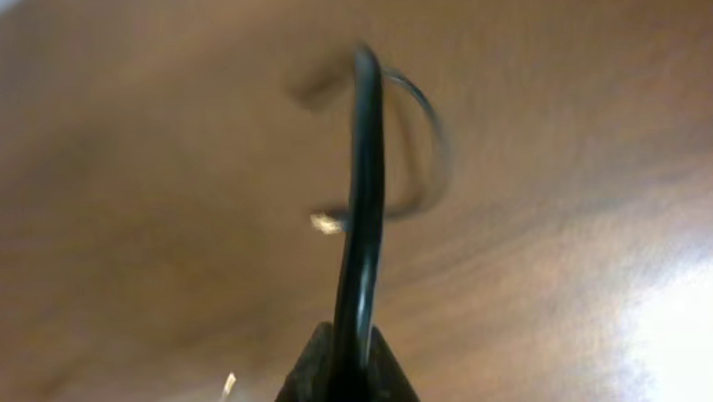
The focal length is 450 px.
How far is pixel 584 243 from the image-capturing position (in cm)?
35.1

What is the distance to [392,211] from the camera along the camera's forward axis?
37.1 cm

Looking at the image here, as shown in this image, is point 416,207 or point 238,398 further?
point 238,398

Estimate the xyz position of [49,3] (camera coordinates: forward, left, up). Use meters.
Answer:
(0.407, 0.289, 0.186)

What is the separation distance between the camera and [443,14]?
35.4 centimetres

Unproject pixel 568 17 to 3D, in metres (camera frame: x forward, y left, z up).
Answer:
(0.341, -0.164, 0.142)

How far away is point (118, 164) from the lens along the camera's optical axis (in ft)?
1.335

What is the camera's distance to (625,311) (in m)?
0.350

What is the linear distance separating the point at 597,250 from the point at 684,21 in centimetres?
18.2

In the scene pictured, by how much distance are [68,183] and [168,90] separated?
0.133 m

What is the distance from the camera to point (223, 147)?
0.390 meters

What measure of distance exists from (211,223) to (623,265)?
33.8 centimetres

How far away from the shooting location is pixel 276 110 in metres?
0.381

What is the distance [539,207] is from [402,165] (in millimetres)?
112

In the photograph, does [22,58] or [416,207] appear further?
[22,58]

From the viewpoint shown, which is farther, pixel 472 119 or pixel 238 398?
pixel 238 398

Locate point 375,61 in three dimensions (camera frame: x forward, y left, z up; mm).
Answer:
(362, -16, 114)

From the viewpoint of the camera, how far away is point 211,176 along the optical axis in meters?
0.394

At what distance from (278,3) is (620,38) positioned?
0.273m

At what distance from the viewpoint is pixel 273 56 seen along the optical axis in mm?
378

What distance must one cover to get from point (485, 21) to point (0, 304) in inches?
20.46
